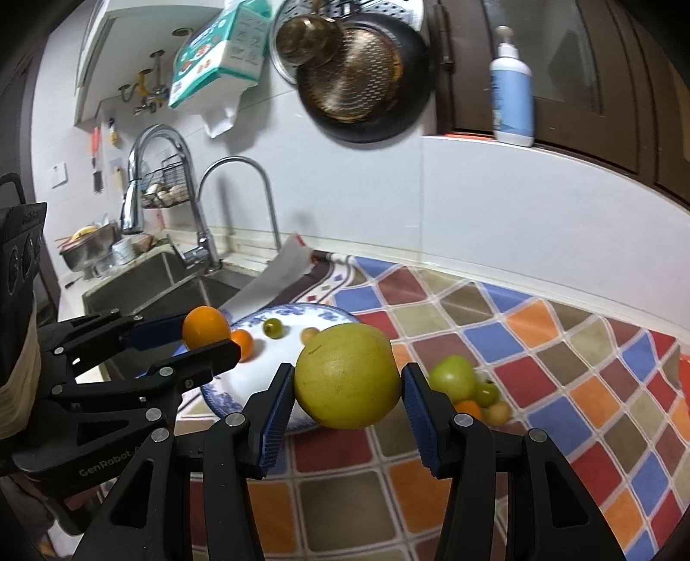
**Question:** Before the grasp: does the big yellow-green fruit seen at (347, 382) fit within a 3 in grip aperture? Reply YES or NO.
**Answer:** YES

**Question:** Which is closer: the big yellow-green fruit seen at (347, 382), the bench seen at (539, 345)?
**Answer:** The big yellow-green fruit

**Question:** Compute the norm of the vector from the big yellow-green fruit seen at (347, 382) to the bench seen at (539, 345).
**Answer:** 326 mm

